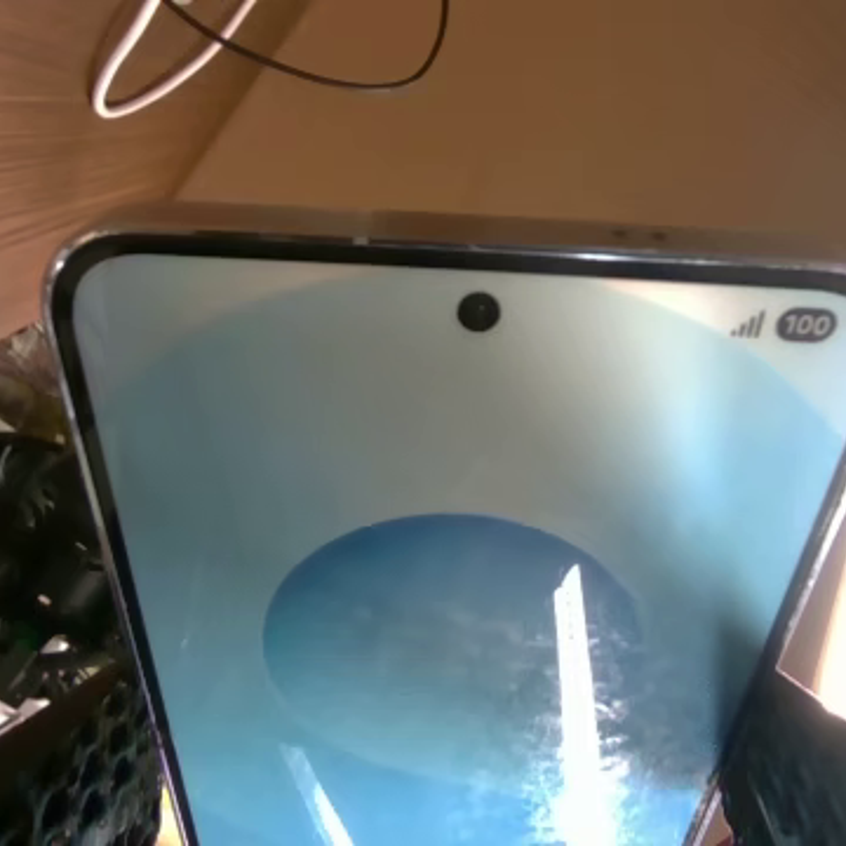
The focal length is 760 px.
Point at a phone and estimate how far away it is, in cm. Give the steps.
Location: (471, 438)
Endpoints: (102, 526), (833, 526)
Size in pixels = 833 - 102 = 731 px
Real size: about 7.1 cm
Depth = focal length * real size / size in pixels = 760 * 7.1 / 731 = 7.4 cm
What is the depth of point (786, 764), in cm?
7.7
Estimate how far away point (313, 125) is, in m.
0.860
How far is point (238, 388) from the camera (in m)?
0.067
